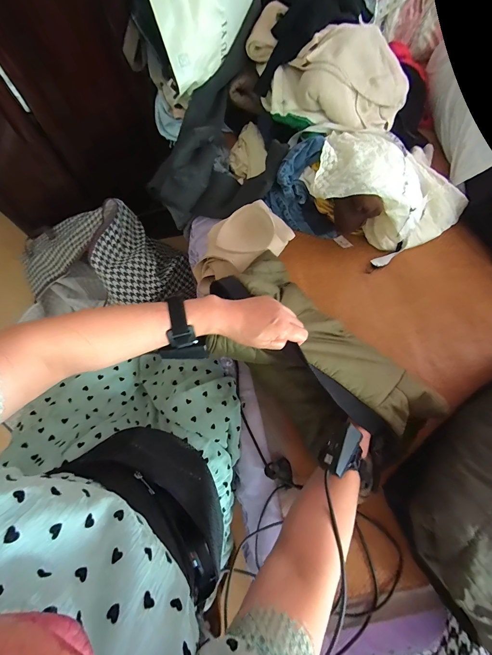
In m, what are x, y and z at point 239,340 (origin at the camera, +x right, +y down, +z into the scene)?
(-0.010, 0.018, 0.387)

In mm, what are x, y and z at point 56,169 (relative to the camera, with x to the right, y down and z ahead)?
(-788, -658, 1169)

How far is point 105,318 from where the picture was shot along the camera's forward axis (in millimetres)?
342

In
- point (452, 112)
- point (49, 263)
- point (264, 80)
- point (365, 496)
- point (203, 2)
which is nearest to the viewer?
point (365, 496)

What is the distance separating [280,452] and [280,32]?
3.193ft

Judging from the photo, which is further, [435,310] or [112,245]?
[112,245]

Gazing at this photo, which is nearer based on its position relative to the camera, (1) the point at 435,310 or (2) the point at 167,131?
(1) the point at 435,310

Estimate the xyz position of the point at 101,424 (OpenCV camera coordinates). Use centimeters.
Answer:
(-24.5, 16.6, 47.7)

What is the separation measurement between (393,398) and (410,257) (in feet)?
1.362

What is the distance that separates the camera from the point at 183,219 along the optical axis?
0.811 metres

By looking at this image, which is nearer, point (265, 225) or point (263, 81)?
point (265, 225)

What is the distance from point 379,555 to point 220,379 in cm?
41.2

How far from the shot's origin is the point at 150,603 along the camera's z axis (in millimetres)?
215

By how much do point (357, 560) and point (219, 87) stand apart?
112.4 centimetres

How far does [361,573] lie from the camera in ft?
1.582

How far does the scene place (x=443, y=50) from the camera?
0.837 metres

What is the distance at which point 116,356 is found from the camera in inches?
13.93

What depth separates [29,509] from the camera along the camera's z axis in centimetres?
21.9

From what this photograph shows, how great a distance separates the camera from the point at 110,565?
0.230 metres

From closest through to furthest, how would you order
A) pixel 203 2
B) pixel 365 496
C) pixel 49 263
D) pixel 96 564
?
pixel 96 564 → pixel 365 496 → pixel 203 2 → pixel 49 263

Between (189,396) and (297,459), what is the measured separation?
231mm

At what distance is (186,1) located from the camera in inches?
23.87

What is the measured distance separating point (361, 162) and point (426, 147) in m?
0.397
